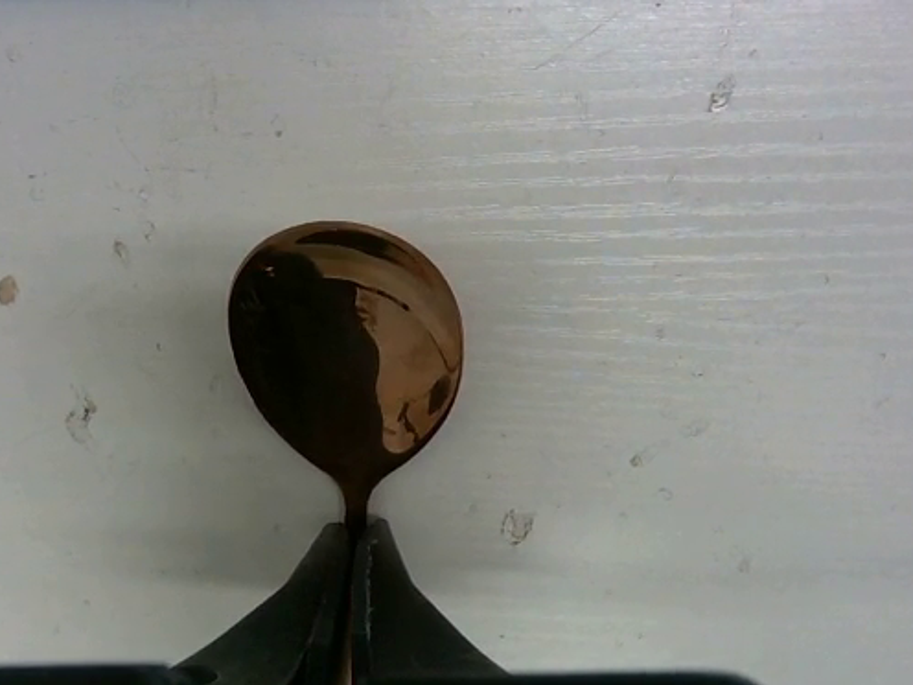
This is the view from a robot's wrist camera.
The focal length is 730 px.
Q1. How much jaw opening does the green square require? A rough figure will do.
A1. I don't see a green square.

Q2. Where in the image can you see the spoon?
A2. (346, 350)

